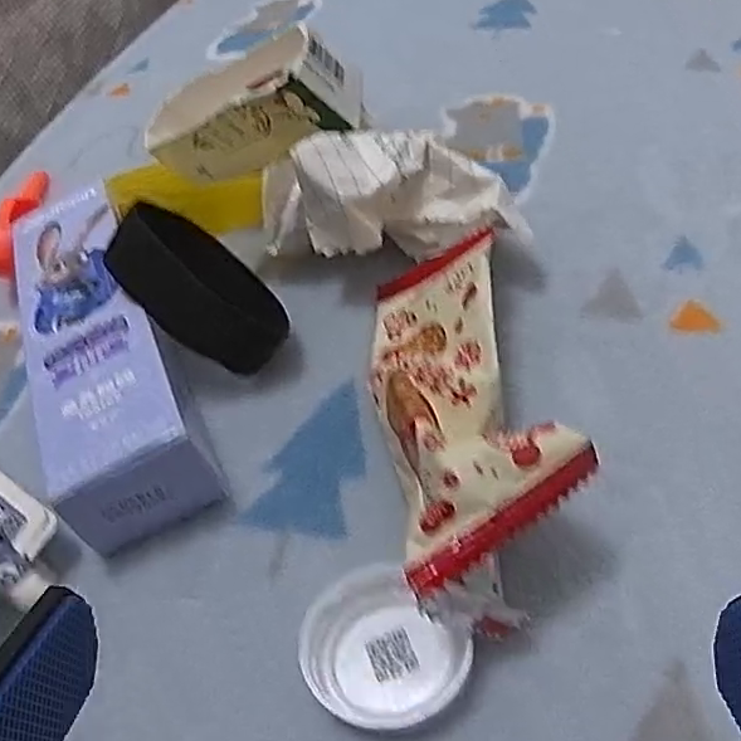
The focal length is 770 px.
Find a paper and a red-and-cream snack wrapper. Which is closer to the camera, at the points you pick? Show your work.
Paper: at (340, 193), depth ≈ 22.7 cm
Red-and-cream snack wrapper: at (479, 482), depth ≈ 15.6 cm
Compare the depths: 15.6 < 22.7
Answer: red-and-cream snack wrapper
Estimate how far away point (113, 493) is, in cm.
19.2
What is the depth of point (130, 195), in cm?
26.5
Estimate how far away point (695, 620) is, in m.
0.171
